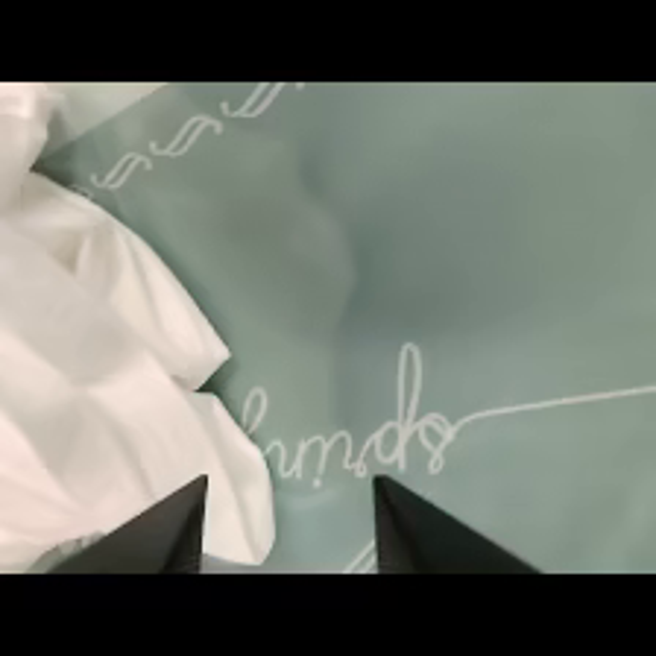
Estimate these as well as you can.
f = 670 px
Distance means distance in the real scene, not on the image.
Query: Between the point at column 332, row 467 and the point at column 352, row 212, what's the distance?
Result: 8.9 cm
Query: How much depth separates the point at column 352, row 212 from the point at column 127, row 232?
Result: 5.0 cm
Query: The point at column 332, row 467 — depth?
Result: 23.7 cm
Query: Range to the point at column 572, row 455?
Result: 19.1 cm
